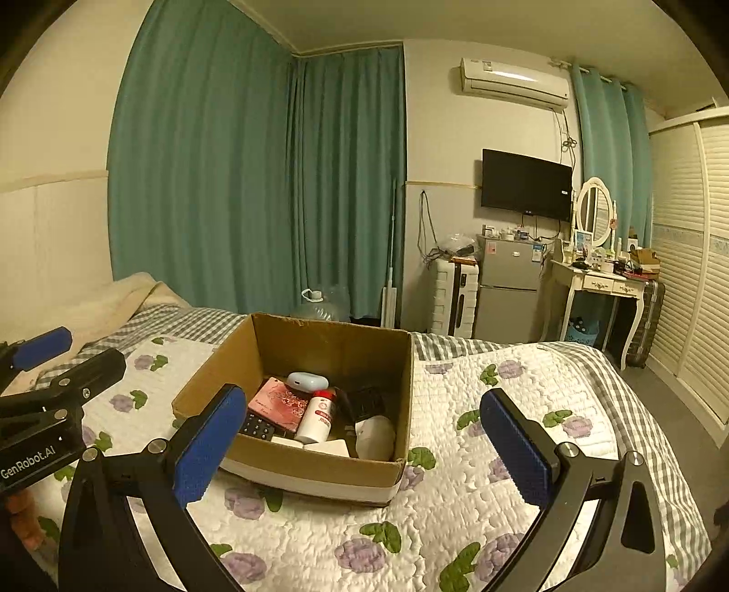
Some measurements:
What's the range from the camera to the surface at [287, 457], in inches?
About 7.7 inches from the camera.

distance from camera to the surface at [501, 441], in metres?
I'd estimate 0.082 metres.

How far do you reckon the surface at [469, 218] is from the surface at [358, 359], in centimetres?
I'd say 183.6 centimetres.

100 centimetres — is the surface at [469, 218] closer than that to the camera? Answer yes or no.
No

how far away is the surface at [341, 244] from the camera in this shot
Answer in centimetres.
Around 220.3 centimetres.

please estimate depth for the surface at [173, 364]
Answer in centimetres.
39.6 centimetres from the camera.

